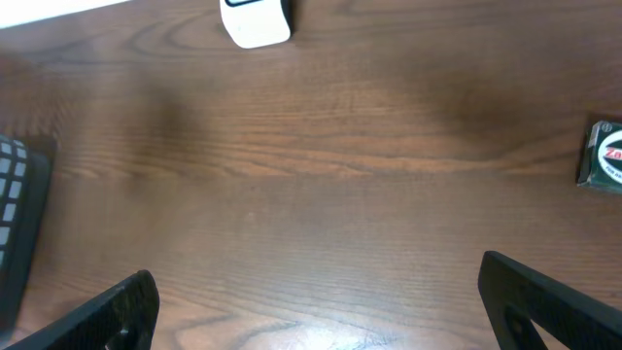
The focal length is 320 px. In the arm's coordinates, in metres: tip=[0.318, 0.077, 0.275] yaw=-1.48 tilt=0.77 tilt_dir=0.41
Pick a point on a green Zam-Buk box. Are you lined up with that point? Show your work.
Green Zam-Buk box: pixel (601, 161)
Going straight down, the gripper lands at: (381, 274)
Error right in the picture ≈ 0.212 m
Error up in the picture ≈ 0.103 m
Picture right, in the arm's axes = (cos(yaw), sin(yaw)) = (cos(-1.48), sin(-1.48)) = (0.091, -0.996)
Picture up, in the arm's axes = (-sin(yaw), cos(yaw)) = (0.996, 0.091)
Move = error right × picture right + error up × picture up = 0.212 × (0.091, -0.996) + 0.103 × (0.996, 0.091) = (0.122, -0.202) m
Goal = tip + move = (0.318, 0.077) + (0.122, -0.202) = (0.440, -0.125) m
Length of the move = √(0.122² + (-0.202)²) = 0.236 m
Lined up (within 0.02 m)? 0.236 ≥ 0.02, so no
